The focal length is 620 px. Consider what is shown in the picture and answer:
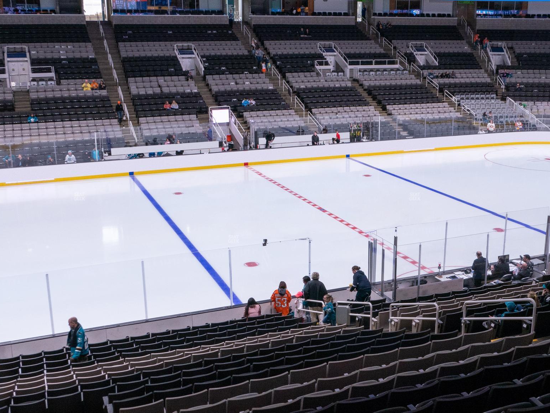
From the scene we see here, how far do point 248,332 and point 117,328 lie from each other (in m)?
2.40

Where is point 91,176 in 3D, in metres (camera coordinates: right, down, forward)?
(-6.62, -1.10, 22.83)

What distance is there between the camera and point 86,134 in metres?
23.0

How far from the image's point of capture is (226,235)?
15288 mm

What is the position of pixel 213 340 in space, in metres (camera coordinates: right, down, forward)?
(-0.84, 1.85, 8.61)

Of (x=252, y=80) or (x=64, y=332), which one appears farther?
(x=252, y=80)

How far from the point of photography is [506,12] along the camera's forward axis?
40.6m

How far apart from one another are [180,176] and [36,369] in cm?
1561

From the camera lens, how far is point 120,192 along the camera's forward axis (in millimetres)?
20427

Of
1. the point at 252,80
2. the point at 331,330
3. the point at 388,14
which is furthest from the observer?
the point at 388,14

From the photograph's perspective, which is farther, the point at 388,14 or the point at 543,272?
the point at 388,14

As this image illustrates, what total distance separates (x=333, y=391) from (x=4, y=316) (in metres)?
6.45

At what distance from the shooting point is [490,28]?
131 feet

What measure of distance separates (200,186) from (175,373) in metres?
15.1

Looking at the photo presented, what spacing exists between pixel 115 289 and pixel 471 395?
23.2 ft

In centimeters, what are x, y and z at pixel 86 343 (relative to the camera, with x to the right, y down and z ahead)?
(-251, 183, 846)

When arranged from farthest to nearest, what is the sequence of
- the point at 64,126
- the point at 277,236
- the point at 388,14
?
the point at 388,14 → the point at 64,126 → the point at 277,236

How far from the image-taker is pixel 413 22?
4016 cm

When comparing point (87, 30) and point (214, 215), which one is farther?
point (87, 30)

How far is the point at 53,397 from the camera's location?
5.88 metres

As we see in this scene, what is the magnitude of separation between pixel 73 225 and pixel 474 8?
32.9 metres

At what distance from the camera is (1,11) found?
34071 mm

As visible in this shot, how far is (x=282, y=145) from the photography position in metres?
26.0
